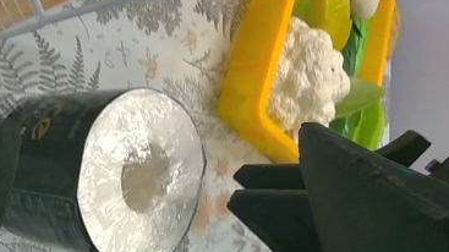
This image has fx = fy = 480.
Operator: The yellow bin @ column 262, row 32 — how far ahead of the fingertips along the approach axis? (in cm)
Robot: 25.7
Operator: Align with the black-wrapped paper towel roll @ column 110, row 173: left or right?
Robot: left
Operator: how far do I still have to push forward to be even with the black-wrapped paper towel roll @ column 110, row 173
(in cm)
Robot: 3.9
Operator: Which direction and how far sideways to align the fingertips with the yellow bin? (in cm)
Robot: 10.0 right
